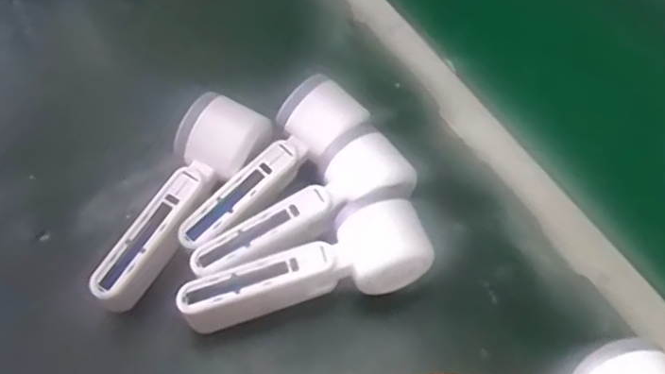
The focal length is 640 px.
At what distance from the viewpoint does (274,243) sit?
43.6 centimetres

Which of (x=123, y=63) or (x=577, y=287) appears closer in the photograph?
(x=577, y=287)

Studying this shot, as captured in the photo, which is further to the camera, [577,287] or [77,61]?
[77,61]

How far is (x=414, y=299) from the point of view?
456 mm

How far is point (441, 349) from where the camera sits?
0.439 metres

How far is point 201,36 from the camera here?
0.747 meters

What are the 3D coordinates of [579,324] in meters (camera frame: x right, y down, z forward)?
(0.171, 0.095, 0.443)

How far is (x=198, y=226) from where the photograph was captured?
0.444 m

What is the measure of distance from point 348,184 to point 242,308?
0.357 feet

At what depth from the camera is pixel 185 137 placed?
18.34 inches

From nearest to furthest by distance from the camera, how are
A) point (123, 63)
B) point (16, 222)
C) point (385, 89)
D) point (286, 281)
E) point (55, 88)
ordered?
point (286, 281) < point (16, 222) < point (385, 89) < point (55, 88) < point (123, 63)

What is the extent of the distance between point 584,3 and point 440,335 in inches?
24.73

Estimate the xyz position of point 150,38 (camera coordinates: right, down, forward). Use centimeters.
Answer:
(-19.1, -15.7, 68.4)

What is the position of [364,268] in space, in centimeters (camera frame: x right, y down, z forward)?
(2.1, 5.3, 42.5)

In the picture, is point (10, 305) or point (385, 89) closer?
point (10, 305)

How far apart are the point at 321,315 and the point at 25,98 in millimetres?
316

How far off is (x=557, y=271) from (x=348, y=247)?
0.510 feet

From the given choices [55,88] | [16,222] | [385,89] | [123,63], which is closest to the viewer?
[16,222]

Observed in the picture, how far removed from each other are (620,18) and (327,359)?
0.675 metres

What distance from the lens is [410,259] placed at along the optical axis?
0.430 meters

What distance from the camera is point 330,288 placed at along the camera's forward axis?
45.6 cm

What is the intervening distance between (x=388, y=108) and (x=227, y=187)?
0.156 m

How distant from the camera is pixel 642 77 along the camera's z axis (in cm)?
85.3
